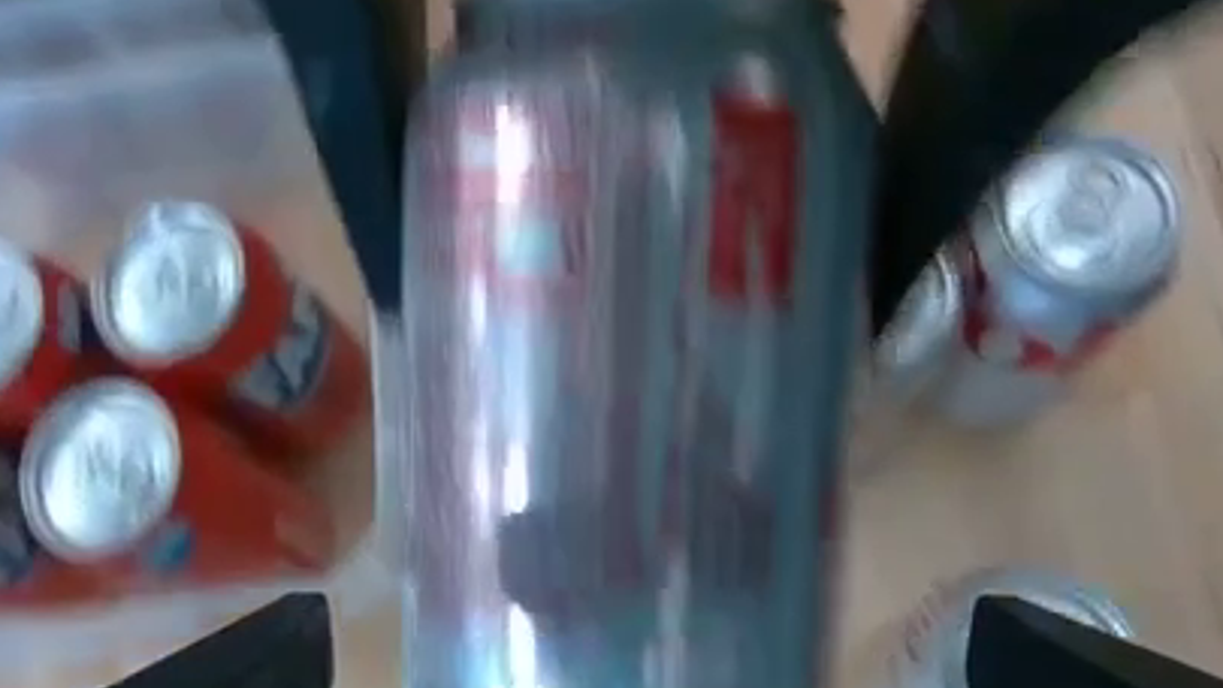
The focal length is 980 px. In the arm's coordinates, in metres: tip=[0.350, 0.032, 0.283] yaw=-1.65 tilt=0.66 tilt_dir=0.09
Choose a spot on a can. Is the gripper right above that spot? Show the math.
Can: at (620, 426)
Spot straight below the gripper: (663, 650)
Error right in the picture ≈ -0.004 m
Error up in the picture ≈ 0.026 m
Picture right, in the arm's axes = (cos(yaw), sin(yaw)) = (cos(-1.65), sin(-1.65)) = (-0.079, -0.997)
Picture up, in the arm's axes = (-sin(yaw), cos(yaw)) = (0.997, -0.079)
Move = error right × picture right + error up × picture up = -0.004 × (-0.079, -0.997) + 0.026 × (0.997, -0.079) = (0.026, 0.002) m
New position = tip + move = (0.350, 0.032) + (0.026, 0.002) = (0.376, 0.034) m
Distance to move = √(0.026² + 0.002²) = 0.026 m
Lined up (within 0.02 m)? 0.026 ≥ 0.02, so no
